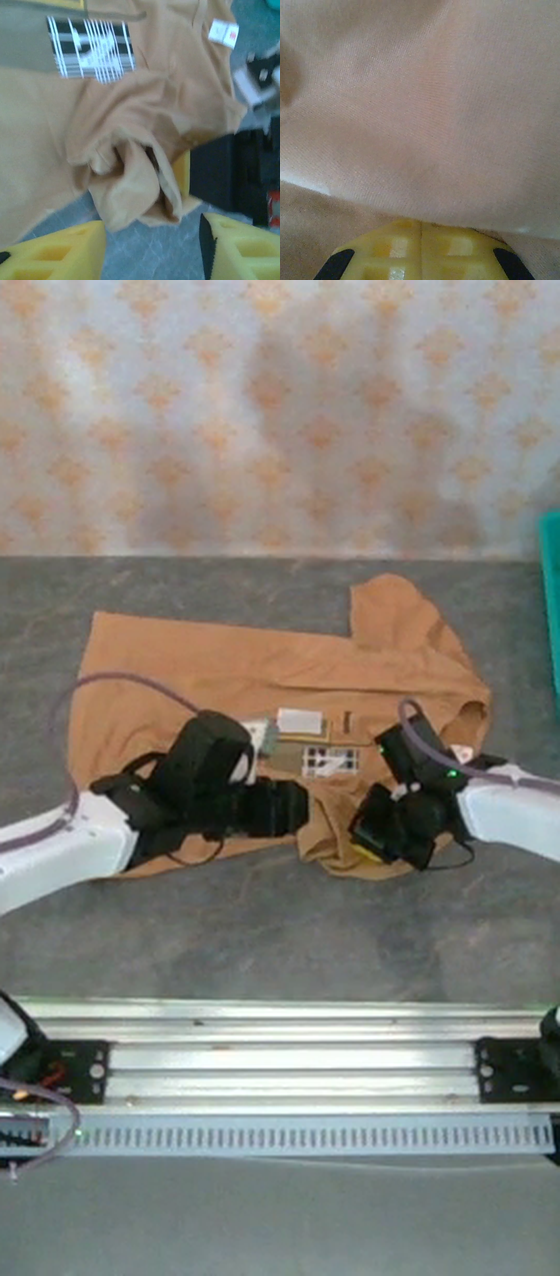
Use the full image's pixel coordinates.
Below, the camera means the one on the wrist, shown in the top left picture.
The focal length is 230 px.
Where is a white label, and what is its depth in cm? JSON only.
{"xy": [223, 32], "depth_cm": 28.4}
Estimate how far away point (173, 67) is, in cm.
24.8
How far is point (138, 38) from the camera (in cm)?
22.7
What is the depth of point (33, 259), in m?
0.06
